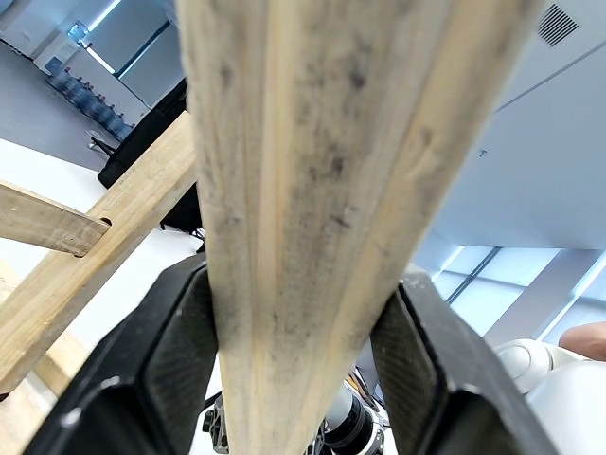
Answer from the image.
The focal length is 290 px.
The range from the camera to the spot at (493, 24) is 3.6 centimetres.
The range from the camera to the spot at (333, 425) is 30.7 centimetres.
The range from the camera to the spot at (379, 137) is 4.6 centimetres.
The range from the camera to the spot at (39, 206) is 13.4 centimetres.
